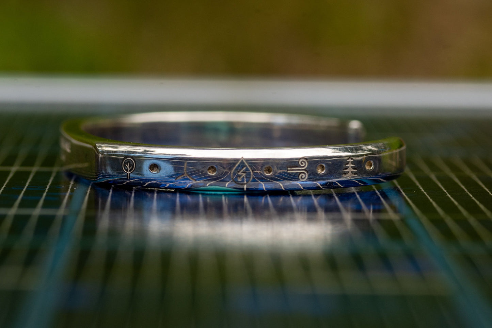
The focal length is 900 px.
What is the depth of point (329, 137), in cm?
19.9
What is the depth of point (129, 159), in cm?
15.9
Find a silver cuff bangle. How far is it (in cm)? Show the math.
Position in the image: (227, 151)
Edges: (60, 143), (404, 155)
Size in pixels = √((404 − 60)² + (155 − 143)²) = 344 px
Actual size ≈ 6.2 cm
Depth = focal length × actual size / size in pixels = 900 × 6.2 / 344 = 16.2 cm
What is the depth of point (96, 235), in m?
0.142
